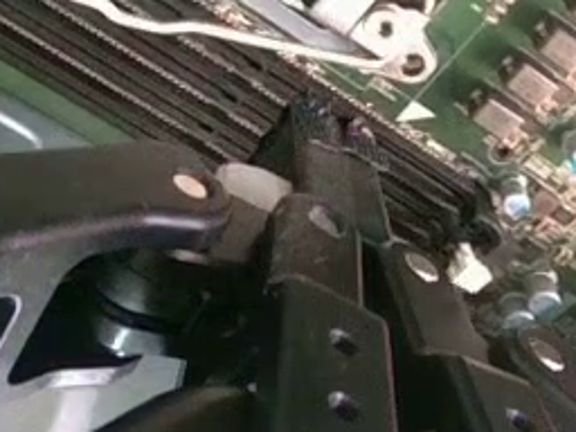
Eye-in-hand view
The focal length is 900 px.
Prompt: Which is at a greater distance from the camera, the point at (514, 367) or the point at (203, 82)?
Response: point at (203, 82)

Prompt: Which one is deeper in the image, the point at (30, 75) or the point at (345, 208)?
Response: point at (30, 75)

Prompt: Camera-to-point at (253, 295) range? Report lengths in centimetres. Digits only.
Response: 10.6

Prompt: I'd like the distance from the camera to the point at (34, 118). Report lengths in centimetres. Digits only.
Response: 21.2

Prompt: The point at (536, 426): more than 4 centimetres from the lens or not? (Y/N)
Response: Y

